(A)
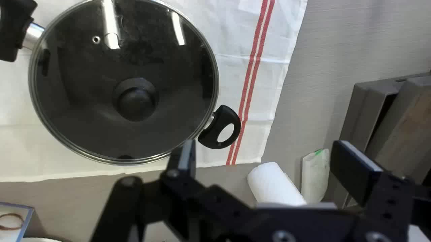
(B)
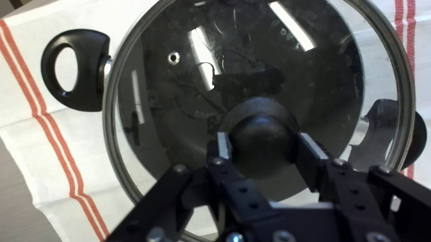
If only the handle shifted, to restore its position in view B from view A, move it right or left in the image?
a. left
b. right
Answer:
a
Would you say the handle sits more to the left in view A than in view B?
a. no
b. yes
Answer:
a
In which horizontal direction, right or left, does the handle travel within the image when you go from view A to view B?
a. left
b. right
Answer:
a
